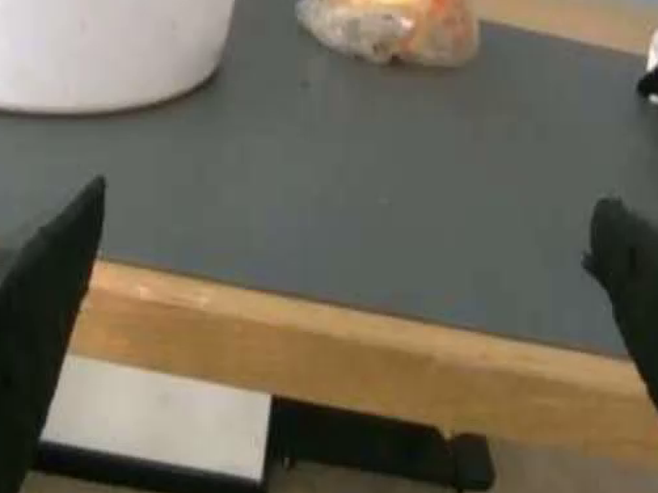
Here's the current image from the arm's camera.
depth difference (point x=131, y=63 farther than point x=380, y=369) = 0.05 m.
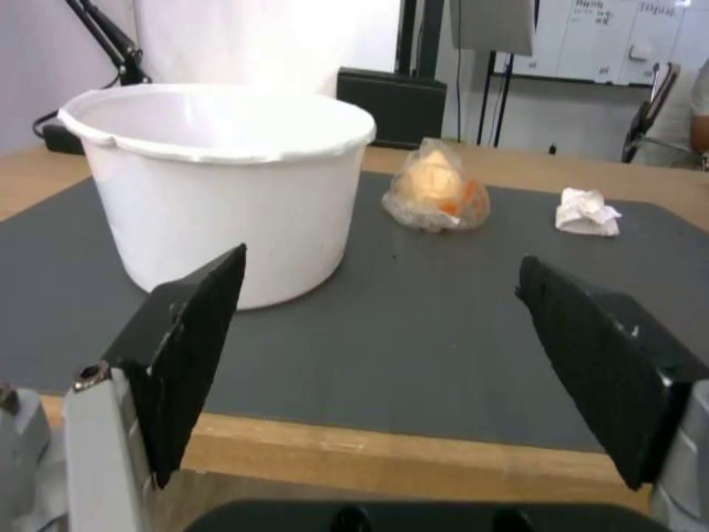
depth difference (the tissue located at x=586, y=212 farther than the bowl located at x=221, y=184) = 0.21 m.
